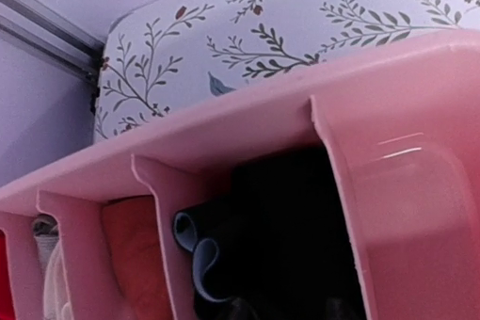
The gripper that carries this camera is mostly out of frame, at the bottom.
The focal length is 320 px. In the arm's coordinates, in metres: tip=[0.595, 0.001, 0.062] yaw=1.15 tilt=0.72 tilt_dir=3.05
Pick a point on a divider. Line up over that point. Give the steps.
Divider: at (104, 318)
Where the gripper would land: (319, 282)
Error right in the picture ≈ -0.094 m
Error up in the picture ≈ -0.021 m
Picture right, in the arm's axes = (cos(yaw), sin(yaw)) = (cos(1.15), sin(1.15)) = (0.408, 0.913)
Picture up, in the arm's axes = (-sin(yaw), cos(yaw)) = (-0.913, 0.408)
Move = error right · picture right + error up · picture up = -0.094 · (0.408, 0.913) + (-0.021) · (-0.913, 0.408) = (-0.019, -0.094) m
New position = tip + move = (0.595, 0.001) + (-0.019, -0.094) = (0.576, -0.093) m
Length of the move = √((-0.019)² + (-0.094)²) = 0.096 m
Already lined up (within 0.02 m)? 0.096 ≥ 0.02, so no
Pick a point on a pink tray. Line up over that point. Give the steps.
Pink tray: at (449, 133)
Where the gripper would land: (319, 282)
Error right in the picture ≈ 0.062 m
Error up in the picture ≈ 0.065 m
Picture right, in the arm's axes = (cos(yaw), sin(yaw)) = (cos(1.15), sin(1.15)) = (0.408, 0.913)
Picture up, in the arm's axes = (-sin(yaw), cos(yaw)) = (-0.913, 0.408)
Move = error right · picture right + error up · picture up = 0.062 · (0.408, 0.913) + 0.065 · (-0.913, 0.408) = (-0.034, 0.083) m
New position = tip + move = (0.595, 0.001) + (-0.034, 0.083) = (0.561, 0.084) m
Length of the move = √((-0.034)² + 0.083²) = 0.090 m
Already lined up (within 0.02 m)? 0.090 ≥ 0.02, so no
